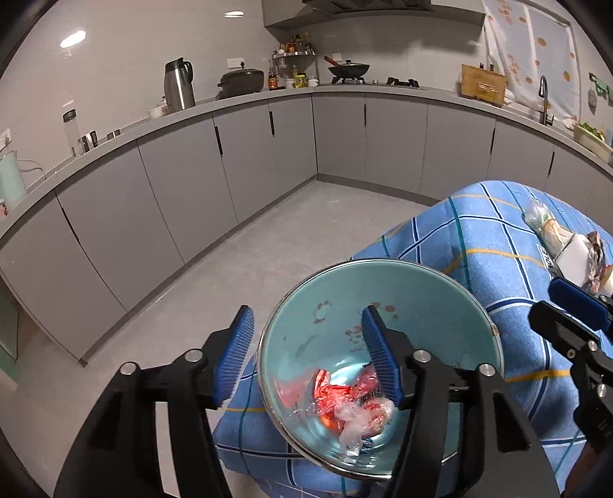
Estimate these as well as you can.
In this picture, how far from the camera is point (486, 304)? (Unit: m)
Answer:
Maybe 0.182 m.
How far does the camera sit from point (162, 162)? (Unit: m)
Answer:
Around 0.799 m.
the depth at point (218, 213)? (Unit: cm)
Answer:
Its depth is about 117.2 cm.
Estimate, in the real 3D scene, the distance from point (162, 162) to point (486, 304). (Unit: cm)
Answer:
It's about 108.1 cm.
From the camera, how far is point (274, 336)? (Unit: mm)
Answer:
Somewhere near 202 mm.
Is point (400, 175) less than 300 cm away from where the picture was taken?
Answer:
Yes.
